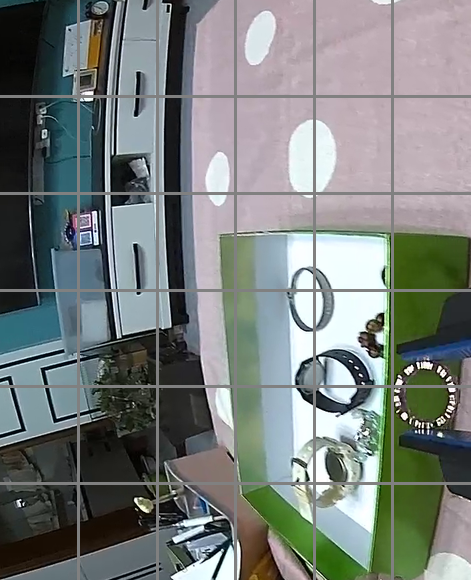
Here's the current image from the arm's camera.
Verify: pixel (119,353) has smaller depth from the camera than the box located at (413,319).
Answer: no
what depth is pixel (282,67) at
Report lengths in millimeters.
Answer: 383
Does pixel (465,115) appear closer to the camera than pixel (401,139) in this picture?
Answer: yes
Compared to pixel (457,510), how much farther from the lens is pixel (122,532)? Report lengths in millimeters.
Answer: 2130
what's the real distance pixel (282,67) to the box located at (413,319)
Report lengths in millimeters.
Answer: 312
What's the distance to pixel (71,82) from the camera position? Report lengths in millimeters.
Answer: 1866
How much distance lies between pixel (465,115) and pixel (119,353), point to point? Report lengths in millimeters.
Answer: 2014
